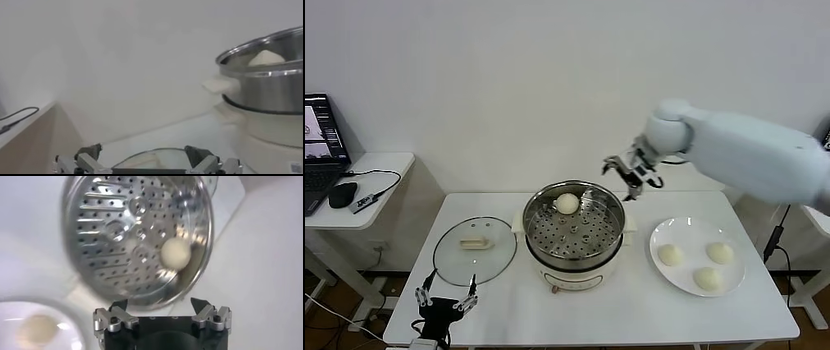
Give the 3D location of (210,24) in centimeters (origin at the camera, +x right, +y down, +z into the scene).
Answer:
(17.9, -19.3, 68.0)

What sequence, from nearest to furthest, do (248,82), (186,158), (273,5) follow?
1. (248,82)
2. (186,158)
3. (273,5)

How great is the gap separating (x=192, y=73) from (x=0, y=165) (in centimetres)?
78.6

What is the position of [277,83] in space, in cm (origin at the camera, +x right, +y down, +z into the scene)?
(16.9, -0.5, 30.2)

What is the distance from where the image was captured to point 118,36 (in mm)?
686

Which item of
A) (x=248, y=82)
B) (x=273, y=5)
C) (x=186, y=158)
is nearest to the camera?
(x=248, y=82)

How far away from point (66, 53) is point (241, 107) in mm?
561

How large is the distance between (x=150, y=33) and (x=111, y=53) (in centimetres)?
13.5

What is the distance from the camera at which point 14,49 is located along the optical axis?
694 mm

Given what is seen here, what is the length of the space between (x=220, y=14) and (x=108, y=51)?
365 millimetres

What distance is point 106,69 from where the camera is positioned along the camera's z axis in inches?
27.71

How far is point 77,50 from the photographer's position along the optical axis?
69.4cm

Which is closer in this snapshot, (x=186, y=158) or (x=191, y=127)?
(x=186, y=158)

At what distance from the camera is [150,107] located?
2.377ft

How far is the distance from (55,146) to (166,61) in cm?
49.9

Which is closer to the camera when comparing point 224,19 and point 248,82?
point 248,82

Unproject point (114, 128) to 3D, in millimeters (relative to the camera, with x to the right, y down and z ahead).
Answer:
(-130, 146, 738)

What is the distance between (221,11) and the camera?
2.209ft

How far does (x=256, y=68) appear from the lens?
1.038 feet

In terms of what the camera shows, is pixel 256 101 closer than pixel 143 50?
Yes

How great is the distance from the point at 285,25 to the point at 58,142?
0.836 m

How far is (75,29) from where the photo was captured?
2.238ft

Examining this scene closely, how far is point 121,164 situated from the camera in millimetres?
572
